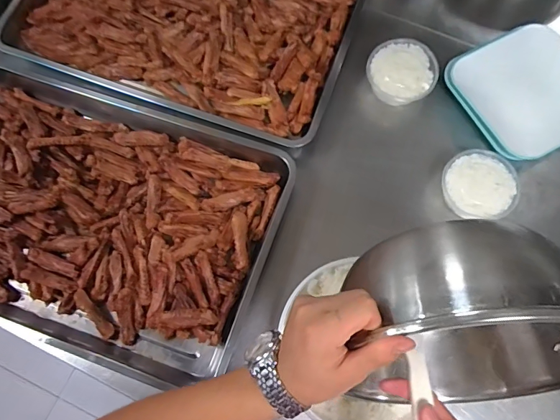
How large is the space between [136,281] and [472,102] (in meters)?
0.631

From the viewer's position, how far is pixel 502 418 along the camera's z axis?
56.6 cm

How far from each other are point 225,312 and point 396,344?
13.81 inches

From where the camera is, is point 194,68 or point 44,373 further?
point 44,373

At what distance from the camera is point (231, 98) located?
0.730 meters

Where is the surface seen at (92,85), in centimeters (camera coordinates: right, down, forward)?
(-33.3, -21.8, 73.1)

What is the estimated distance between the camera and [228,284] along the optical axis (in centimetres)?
60.2

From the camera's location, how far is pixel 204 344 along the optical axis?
59.0 cm

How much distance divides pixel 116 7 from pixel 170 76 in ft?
0.586

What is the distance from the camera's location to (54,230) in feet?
2.059

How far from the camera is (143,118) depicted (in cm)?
74.1

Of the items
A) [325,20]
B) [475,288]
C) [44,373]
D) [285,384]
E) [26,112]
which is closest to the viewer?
[285,384]

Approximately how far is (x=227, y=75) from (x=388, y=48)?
28.1cm

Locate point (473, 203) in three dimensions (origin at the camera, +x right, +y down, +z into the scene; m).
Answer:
(0.297, -0.007, 0.642)

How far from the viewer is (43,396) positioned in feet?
4.235

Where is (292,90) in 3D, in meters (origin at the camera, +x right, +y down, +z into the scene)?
(0.020, -0.205, 0.737)

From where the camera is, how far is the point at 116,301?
59.9cm

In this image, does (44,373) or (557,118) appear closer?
(557,118)

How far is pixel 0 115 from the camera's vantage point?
71.6cm

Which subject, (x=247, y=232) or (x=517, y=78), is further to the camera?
(x=517, y=78)

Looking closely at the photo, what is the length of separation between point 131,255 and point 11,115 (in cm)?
34.6

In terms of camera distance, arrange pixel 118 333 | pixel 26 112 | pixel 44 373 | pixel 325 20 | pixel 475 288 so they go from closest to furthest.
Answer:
pixel 475 288
pixel 118 333
pixel 26 112
pixel 325 20
pixel 44 373

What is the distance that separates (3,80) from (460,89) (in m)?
0.805
